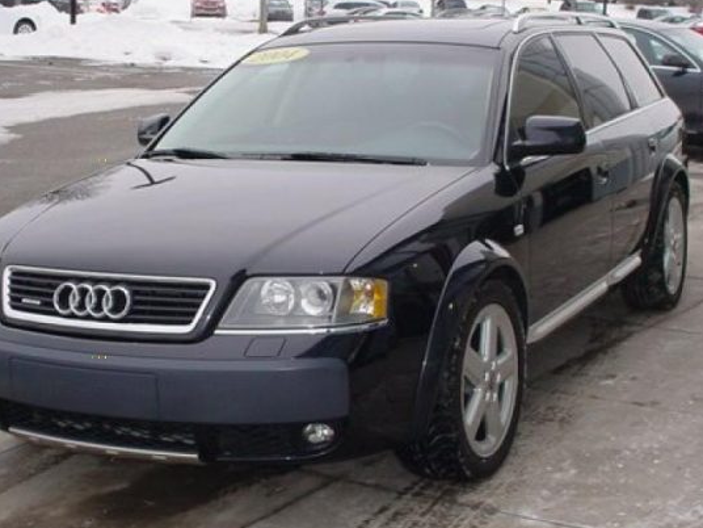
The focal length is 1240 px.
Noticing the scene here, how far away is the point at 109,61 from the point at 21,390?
28.7 meters

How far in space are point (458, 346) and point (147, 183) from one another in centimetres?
142

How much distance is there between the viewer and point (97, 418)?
153 inches

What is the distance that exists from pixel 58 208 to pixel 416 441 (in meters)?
1.58

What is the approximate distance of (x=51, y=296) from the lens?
13.2ft

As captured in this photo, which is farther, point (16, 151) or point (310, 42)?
point (16, 151)

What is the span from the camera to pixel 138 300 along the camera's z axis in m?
3.89

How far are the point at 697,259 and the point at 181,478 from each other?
198 inches

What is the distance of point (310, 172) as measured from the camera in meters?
4.72

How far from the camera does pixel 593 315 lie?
685 cm

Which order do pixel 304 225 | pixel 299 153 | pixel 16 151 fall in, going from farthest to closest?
pixel 16 151 > pixel 299 153 > pixel 304 225

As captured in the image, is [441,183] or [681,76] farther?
[681,76]

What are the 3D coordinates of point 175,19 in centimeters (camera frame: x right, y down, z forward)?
(-1005, -1393, 7077)

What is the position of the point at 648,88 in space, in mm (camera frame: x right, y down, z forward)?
(1686, -993, 7039)

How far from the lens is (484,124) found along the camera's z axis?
4.96 m

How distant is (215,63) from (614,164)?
27.1 meters

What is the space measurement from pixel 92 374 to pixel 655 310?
13.1 feet

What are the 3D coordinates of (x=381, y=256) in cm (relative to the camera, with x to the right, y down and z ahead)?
(9, -2, 397)

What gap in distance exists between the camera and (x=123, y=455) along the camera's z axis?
12.9ft

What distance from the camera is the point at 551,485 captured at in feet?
14.5

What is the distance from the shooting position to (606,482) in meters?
4.44

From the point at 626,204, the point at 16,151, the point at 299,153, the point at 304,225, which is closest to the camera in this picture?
the point at 304,225

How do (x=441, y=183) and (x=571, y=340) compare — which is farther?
(x=571, y=340)
